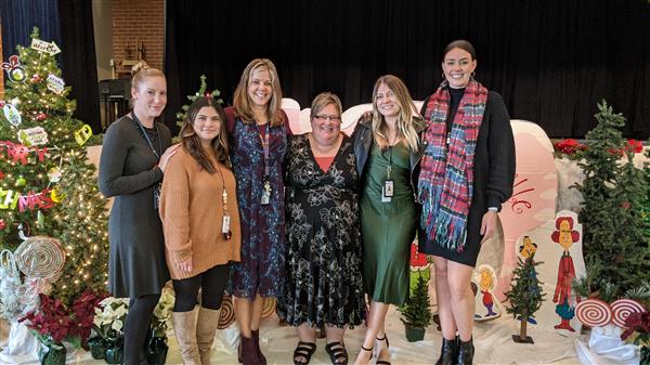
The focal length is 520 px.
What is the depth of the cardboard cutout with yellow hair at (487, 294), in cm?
342.6
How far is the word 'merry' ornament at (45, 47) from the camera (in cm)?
312.7
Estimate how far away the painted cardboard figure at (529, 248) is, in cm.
335.9
